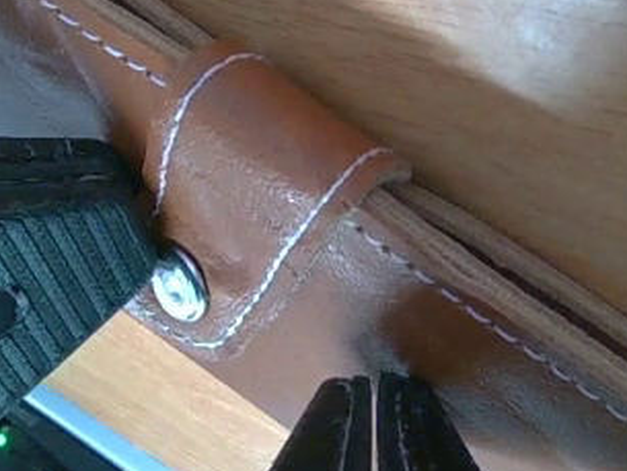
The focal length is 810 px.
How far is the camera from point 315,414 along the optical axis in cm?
8.4

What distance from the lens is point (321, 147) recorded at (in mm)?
77

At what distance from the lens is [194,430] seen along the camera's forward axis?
0.249 m

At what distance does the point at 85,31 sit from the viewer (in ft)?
0.273

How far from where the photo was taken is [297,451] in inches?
3.01

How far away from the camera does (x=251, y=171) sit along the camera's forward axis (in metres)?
0.079

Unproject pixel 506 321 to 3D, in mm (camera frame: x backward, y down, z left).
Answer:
(-76, 8, -18)

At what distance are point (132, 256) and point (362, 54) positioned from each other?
1.42 inches

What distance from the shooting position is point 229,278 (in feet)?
0.308

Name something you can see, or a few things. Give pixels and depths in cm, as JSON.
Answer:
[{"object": "stud", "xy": [181, 288], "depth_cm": 10.2}]

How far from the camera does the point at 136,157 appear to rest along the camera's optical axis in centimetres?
9.4

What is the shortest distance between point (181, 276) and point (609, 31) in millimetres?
59

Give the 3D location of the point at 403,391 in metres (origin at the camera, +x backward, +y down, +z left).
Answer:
(-0.088, 0.016, -0.010)

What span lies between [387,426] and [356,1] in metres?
0.043

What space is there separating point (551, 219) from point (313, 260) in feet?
0.081

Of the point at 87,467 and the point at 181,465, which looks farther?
the point at 87,467

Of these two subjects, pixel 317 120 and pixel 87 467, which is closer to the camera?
pixel 317 120

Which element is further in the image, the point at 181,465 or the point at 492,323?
the point at 181,465
